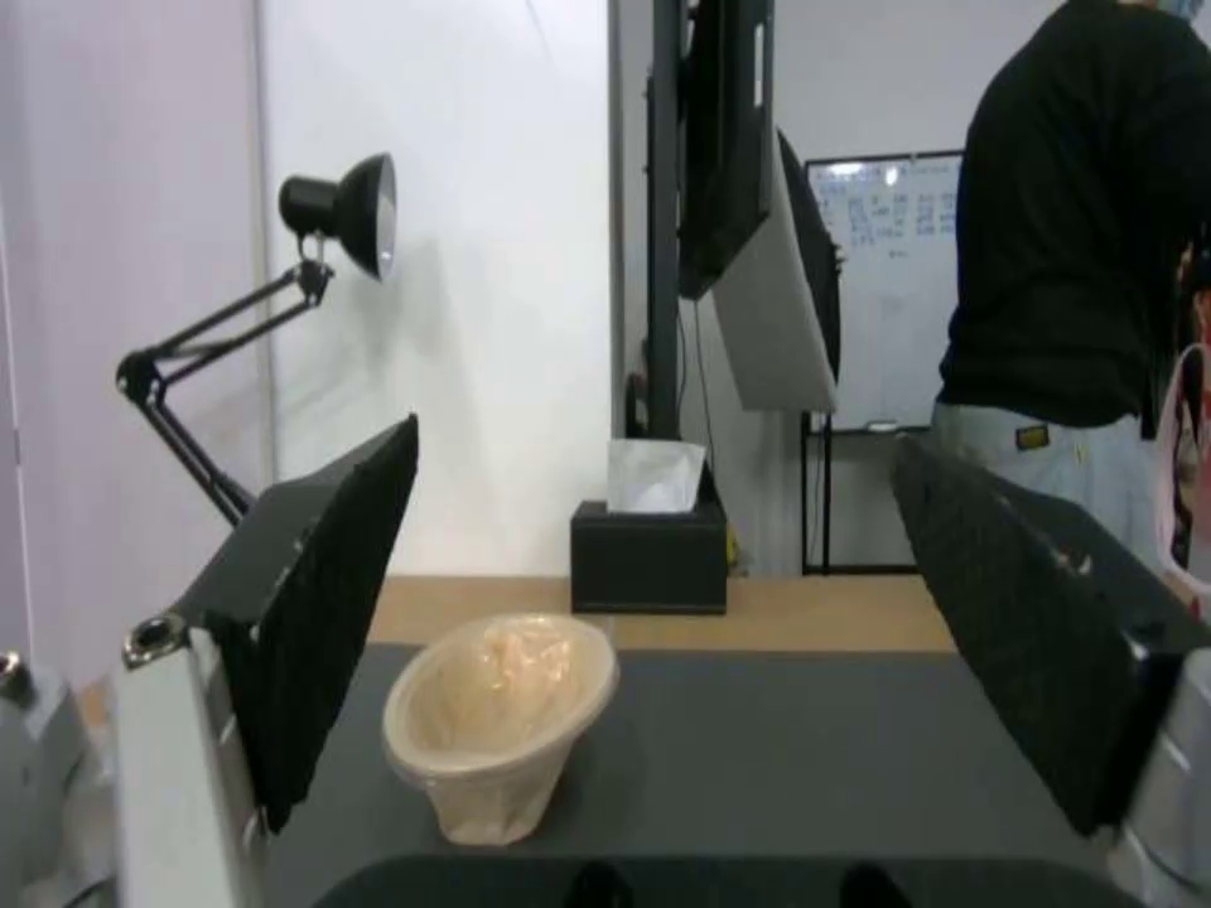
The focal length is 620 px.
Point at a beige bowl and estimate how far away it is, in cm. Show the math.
Location: (486, 714)
Edge pixels: (434, 808), (545, 615)
Span in pixels = √((545 − 434)² + (808 − 615)²) = 223 px
Real span ≈ 17.3 cm
Depth = focal length × real span / span in pixels = 620 × 17.3 / 223 = 48.1 cm
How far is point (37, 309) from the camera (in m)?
0.955
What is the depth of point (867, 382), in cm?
275.0
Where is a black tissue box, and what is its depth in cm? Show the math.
Location: (636, 563)
Edge pixels: (572, 558), (725, 558)
Span in pixels = 725 − 572 = 153 px
Real span ≈ 19.3 cm
Depth = focal length × real span / span in pixels = 620 × 19.3 / 153 = 78.2 cm
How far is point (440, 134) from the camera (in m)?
0.915
